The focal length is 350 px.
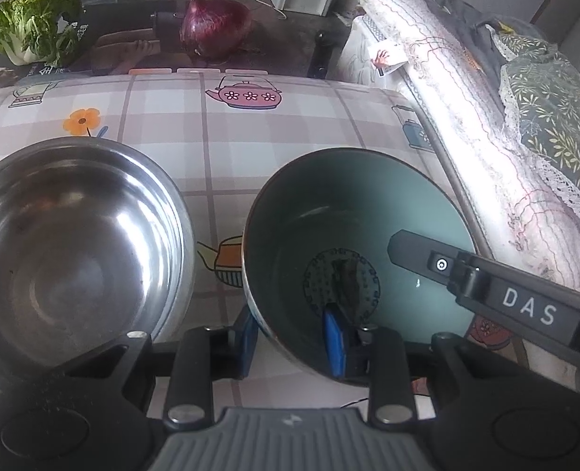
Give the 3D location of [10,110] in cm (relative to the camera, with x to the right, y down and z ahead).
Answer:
(-27.3, -12.0, 24.5)

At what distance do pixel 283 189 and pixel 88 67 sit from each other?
397 millimetres

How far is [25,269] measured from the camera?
18.1 cm

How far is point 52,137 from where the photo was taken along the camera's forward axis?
0.244 metres

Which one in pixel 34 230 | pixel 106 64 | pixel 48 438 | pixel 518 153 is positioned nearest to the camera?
pixel 48 438

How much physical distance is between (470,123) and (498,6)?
2.181 meters

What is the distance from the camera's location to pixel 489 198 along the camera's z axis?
313mm

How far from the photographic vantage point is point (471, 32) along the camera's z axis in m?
0.515

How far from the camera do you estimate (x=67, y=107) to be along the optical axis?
263mm

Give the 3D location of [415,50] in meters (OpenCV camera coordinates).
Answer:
(0.162, -0.238, 0.387)

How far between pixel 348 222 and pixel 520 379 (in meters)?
0.130

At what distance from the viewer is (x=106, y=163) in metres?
0.198

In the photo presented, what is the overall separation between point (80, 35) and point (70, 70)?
0.107m

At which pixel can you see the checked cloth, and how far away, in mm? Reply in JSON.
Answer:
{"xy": [288, 130], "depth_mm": 311}

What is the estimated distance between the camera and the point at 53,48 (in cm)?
32.7

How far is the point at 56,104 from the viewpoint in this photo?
0.262m

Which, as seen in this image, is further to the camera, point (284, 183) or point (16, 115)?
point (16, 115)

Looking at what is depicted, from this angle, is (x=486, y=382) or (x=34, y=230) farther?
(x=34, y=230)
